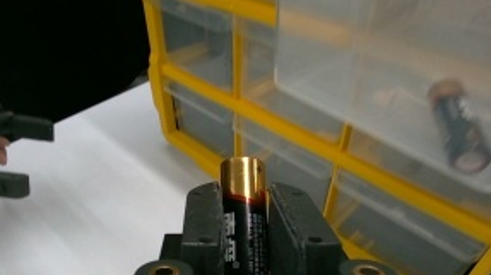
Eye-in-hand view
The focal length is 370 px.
1. If you had to point to where the black-and-copper battery at (464, 140) isn't, would you point left or right of centre?
Left.
2. Moving sideways at a steady speed, the yellow organizer at (394, 205) would exit the picture slowest by heading which way, left or right?
Left.
